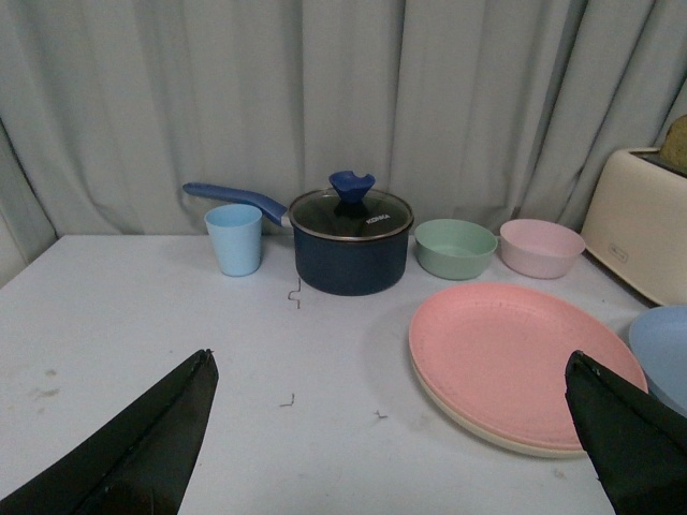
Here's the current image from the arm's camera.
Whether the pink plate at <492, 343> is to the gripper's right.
Yes
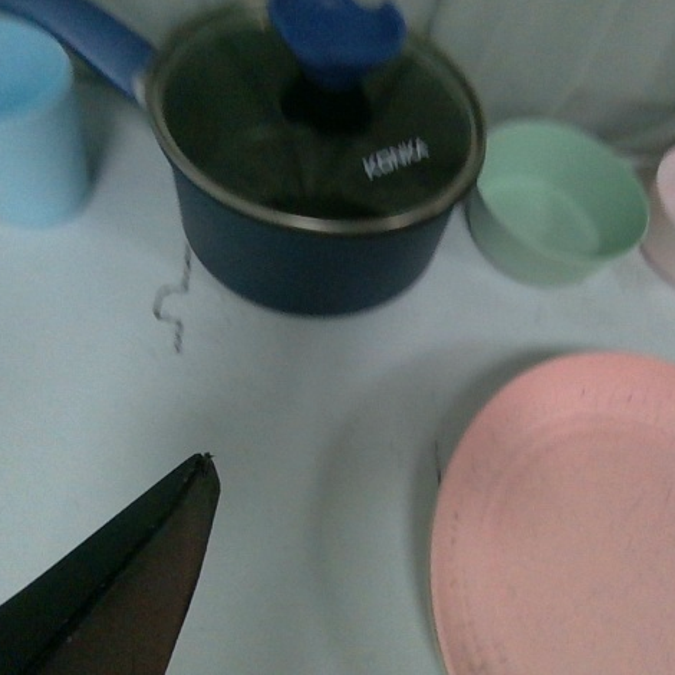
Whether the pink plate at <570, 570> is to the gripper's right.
Yes
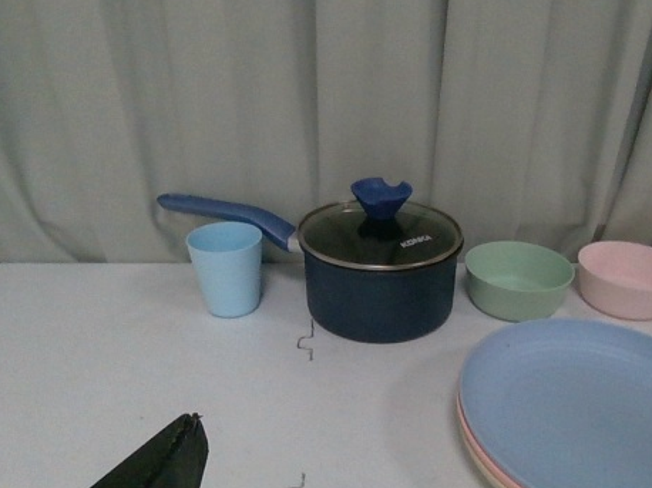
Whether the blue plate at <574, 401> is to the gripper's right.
Yes
